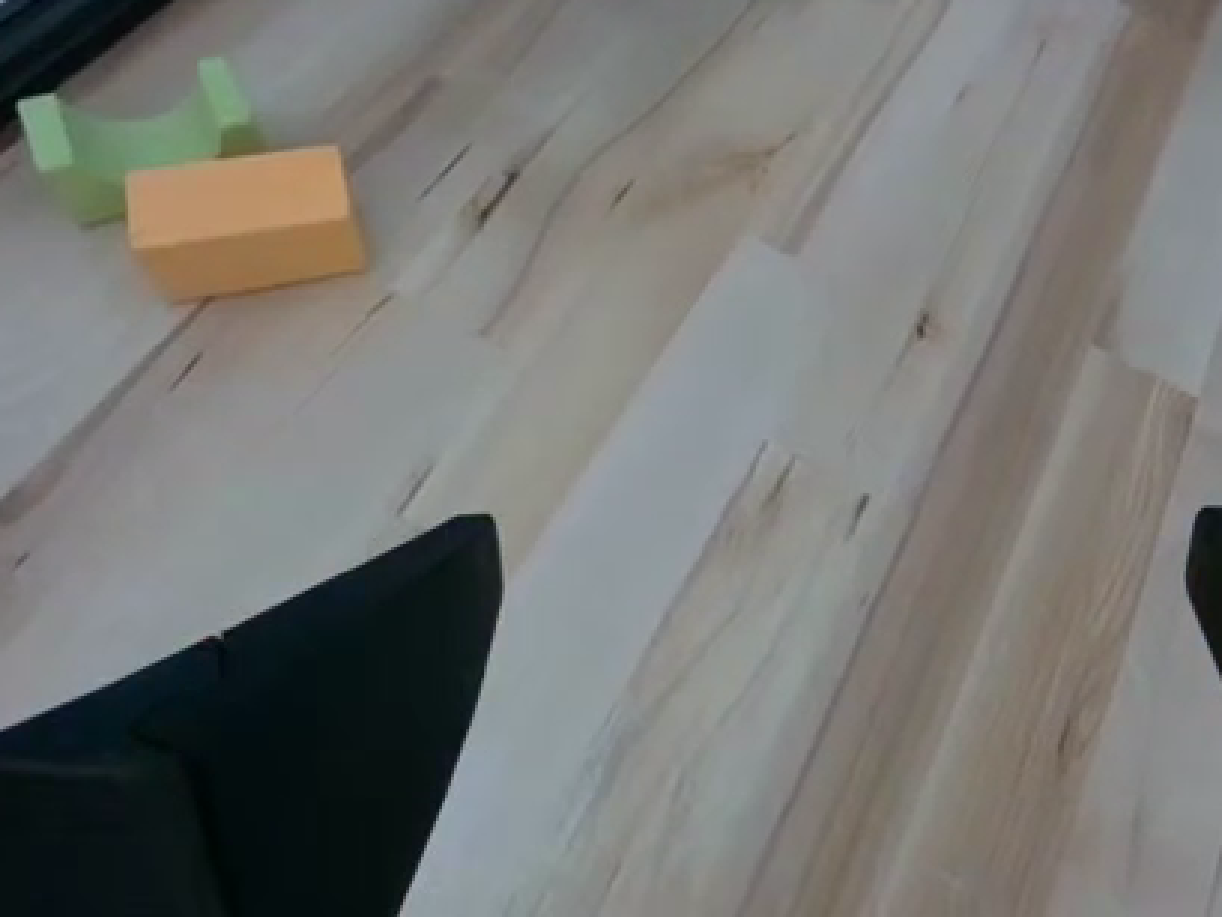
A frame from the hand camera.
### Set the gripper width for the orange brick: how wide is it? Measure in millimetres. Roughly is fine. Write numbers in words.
thirty-nine millimetres

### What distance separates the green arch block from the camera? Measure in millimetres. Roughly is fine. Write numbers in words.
two hundred ninety-six millimetres

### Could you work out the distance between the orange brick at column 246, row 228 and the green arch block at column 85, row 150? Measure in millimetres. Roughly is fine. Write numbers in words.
sixty-two millimetres

